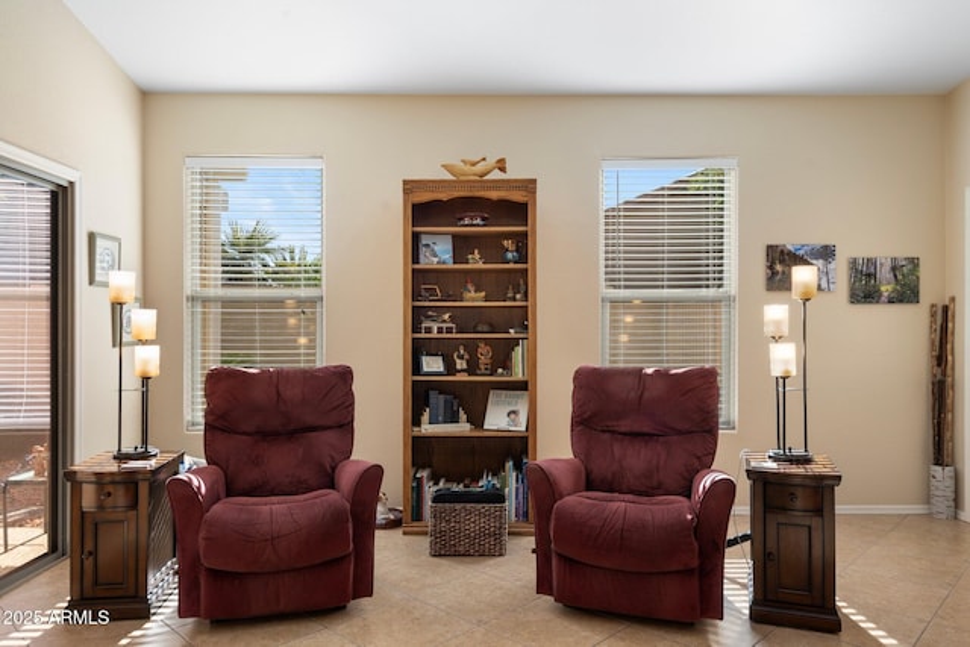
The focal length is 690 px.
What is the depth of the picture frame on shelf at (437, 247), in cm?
452.3
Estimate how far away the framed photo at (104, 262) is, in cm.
405.9
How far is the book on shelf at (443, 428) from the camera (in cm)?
438.3
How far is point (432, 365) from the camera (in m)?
4.439
